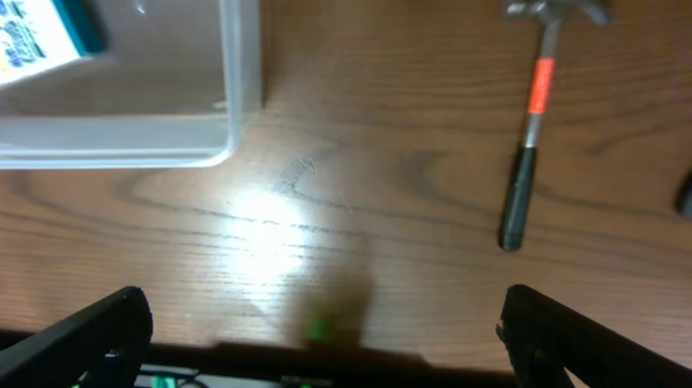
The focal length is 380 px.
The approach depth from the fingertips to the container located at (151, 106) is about 21 cm.
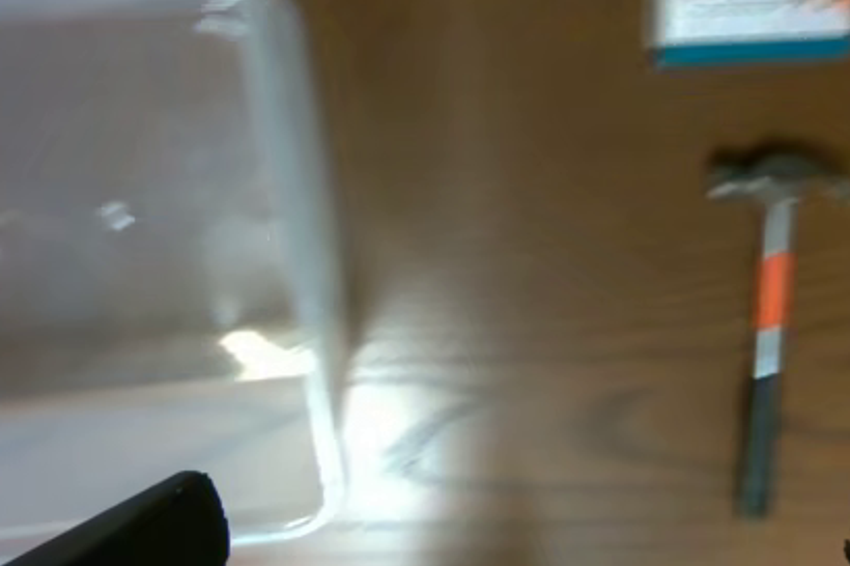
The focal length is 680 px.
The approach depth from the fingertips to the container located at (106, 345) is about 18 cm.
